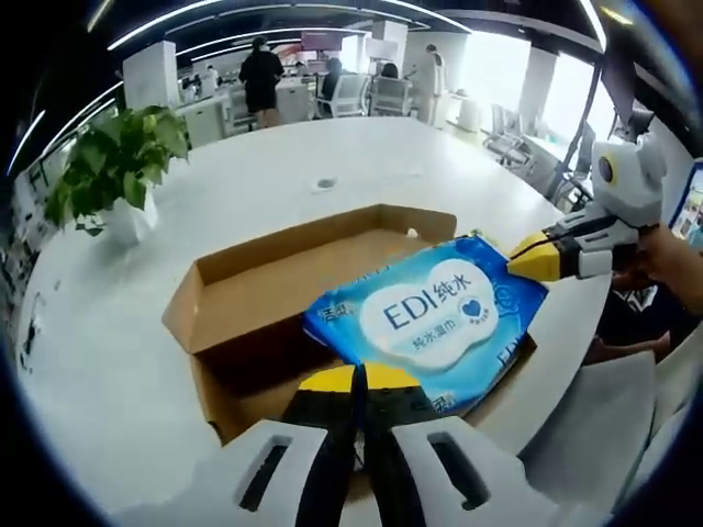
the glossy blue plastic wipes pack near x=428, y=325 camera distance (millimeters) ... 146
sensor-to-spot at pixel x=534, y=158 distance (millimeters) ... 1848
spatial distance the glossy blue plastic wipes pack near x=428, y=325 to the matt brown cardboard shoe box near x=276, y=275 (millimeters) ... 196
